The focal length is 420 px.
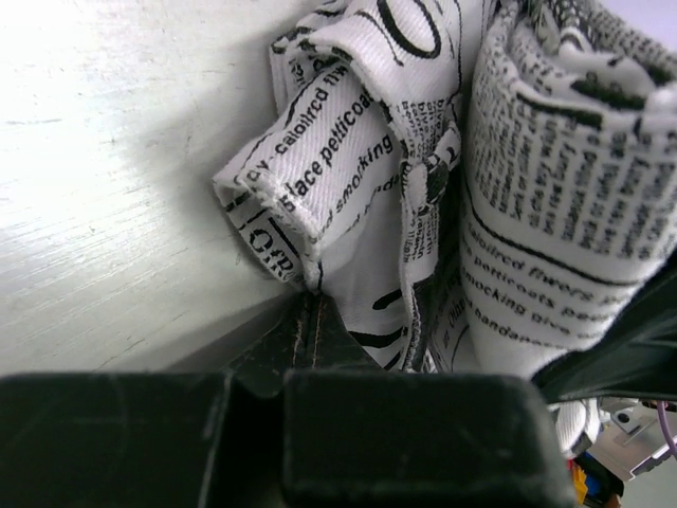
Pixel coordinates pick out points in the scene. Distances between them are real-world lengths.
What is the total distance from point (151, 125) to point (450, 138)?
0.264ft

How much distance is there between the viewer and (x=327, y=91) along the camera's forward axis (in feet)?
0.324

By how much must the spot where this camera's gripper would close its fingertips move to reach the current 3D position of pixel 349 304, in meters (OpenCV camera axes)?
(0.012, -0.001, -0.007)

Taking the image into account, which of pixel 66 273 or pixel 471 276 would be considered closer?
pixel 66 273

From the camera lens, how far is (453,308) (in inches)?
5.54

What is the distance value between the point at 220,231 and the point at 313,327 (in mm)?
34

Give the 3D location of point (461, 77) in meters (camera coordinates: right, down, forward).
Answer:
(0.039, -0.053, 0.122)

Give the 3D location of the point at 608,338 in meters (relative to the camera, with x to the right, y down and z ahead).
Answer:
(0.084, 0.024, 0.123)

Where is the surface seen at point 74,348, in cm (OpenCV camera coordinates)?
(-4.8, 1.7, 7.7)

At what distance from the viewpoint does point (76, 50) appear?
0.208ft

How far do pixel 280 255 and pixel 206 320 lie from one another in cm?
2.7

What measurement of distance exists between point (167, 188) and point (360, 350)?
0.053 m

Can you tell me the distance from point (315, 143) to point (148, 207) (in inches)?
1.57

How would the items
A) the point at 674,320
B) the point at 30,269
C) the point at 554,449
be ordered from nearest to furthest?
the point at 554,449, the point at 30,269, the point at 674,320

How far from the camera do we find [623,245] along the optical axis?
83 mm

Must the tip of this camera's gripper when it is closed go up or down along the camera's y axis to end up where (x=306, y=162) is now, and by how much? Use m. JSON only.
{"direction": "up", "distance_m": 0.039}

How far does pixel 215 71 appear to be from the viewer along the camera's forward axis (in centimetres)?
8.7

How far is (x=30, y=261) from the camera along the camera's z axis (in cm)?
6.6

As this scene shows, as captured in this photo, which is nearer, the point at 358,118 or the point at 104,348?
the point at 104,348

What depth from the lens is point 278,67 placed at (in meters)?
0.099

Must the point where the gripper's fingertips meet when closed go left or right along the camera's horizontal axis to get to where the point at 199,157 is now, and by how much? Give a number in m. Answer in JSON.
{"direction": "left", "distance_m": 0.023}

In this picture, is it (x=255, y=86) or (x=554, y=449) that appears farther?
(x=255, y=86)

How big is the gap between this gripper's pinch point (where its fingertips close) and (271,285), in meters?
0.027

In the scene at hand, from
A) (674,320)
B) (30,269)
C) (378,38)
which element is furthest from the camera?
(674,320)

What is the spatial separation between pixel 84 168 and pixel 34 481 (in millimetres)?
54

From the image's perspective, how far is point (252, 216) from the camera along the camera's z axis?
104 mm

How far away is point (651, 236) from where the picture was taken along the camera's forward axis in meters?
0.080
